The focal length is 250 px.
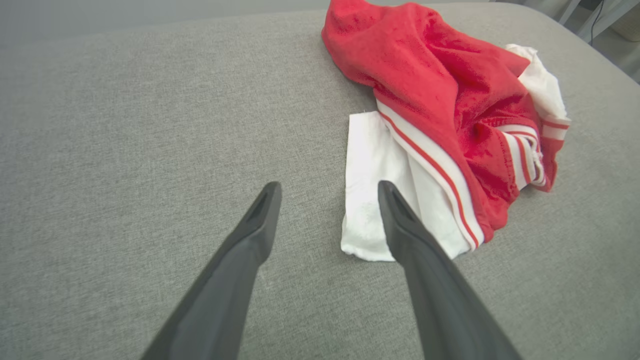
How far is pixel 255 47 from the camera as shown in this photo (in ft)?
0.859

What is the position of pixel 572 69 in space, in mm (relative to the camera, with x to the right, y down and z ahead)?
(371, -151, 337)

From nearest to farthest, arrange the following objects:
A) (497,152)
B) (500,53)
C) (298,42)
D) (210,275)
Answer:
(210,275), (497,152), (500,53), (298,42)

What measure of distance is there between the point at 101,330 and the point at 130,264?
36 millimetres

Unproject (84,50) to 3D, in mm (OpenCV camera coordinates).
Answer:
(-242, -126, 239)

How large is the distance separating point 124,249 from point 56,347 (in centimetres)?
5.8

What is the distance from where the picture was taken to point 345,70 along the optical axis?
232mm

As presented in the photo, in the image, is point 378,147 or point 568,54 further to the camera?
point 568,54

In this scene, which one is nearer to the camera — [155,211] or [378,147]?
[155,211]

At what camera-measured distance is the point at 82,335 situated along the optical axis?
12.3 centimetres

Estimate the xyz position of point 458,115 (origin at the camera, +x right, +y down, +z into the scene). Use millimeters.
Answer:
(108, -44, 188)

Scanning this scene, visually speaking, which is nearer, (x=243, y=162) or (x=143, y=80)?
(x=243, y=162)

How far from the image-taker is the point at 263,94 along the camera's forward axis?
22.1cm

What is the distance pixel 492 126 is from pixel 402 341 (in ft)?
0.572

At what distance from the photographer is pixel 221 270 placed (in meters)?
0.066

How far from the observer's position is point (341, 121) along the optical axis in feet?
0.706

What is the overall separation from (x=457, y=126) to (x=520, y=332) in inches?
5.90

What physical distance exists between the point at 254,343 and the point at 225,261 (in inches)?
3.81

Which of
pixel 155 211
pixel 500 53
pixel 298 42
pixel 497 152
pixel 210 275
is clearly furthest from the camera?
pixel 298 42

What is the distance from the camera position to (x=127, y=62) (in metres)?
0.230

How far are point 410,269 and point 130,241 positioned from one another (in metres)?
0.164

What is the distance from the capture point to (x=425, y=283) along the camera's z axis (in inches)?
2.52

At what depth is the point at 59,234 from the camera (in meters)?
0.145
